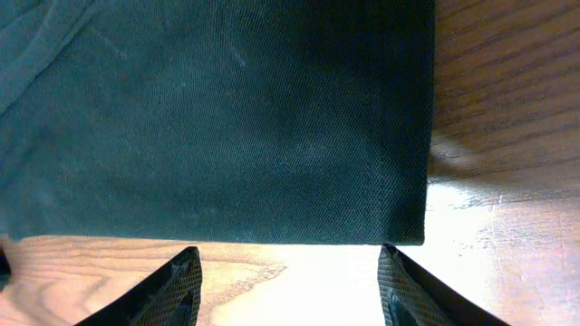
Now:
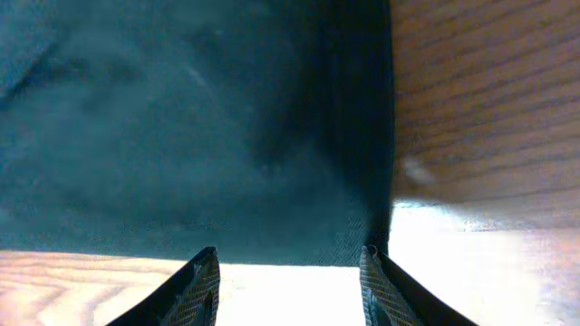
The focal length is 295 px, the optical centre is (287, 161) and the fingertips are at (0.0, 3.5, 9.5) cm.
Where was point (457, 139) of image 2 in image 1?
[487, 108]
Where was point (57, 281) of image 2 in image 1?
[100, 270]
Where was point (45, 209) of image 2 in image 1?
[85, 193]
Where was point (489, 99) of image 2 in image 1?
[522, 63]
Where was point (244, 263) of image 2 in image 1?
[277, 244]
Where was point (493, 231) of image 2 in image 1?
[529, 201]
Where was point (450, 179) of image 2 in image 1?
[482, 150]
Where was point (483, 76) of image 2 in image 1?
[515, 40]
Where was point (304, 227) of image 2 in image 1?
[335, 207]
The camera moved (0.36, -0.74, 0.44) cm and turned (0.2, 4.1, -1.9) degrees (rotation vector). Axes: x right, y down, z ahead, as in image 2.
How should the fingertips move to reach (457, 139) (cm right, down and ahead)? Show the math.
Match in image 1: (487, 108)
Lens distortion: small
With the camera's turn undone = (487, 108) rotated by (-0.2, -4.1, 1.9) degrees = (459, 117)
Parallax in y = 117 − 139 = -22 px
Pixels from centre = 117 − 161 = -44 px
Depth = (focal length × move down − pixels from centre × move ahead) / parallax = (295 × (-0.74) − (-44) × 0.44) / (-22) = (-218.3 − (-19.36)) / (-22) = -198.94 / (-22) = 9.0 cm
Right of the camera = (x − centre x) × depth / focal length = (457 − 287) × 9.0 / 295 = 5.2 cm
Down from the camera = (y − centre y) × depth / focal length = (139 − 161) × 9.0 / 295 = -0.7 cm
Offset = (right, down, depth) − fingertips = (5.2, -0.7, 9.0) − (0.0, 3.5, 9.5) = (5.2, -4.2, -0.5) cm
Is that point where the fingertips would close? no
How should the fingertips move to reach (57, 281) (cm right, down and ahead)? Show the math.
Match in image 1: (100, 270)
Lens distortion: small
With the camera's turn undone = (100, 270) rotated by (-0.2, -4.1, 1.9) degrees = (65, 270)
Parallax in y = 270 − 281 = -11 px
Pixels from centre = 270 − 161 = 109 px
Depth = (focal length × move down − pixels from centre × move ahead) / parallax = (295 × (-0.74) − 109 × 0.44) / (-11) = (-218.3 − 47.96) / (-11) = -266.26 / (-11) = 24.2 cm
Right of the camera ≈ -19.1 cm
Down from the camera ≈ 9.9 cm
Offset = (right, down, depth) − fingertips = (-19.1, 9.9, 24.2) − (0.0, 3.5, 9.5) = (-19.1, 6.4, 14.7) cm
Is that point where the fingertips would close? no
